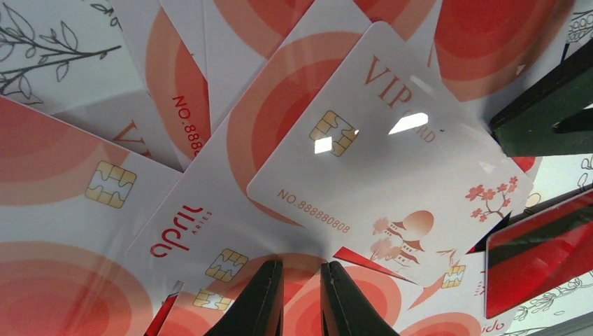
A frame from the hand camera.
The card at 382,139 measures 5.4 centimetres across.
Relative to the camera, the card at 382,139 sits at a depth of 8.4 centimetres.
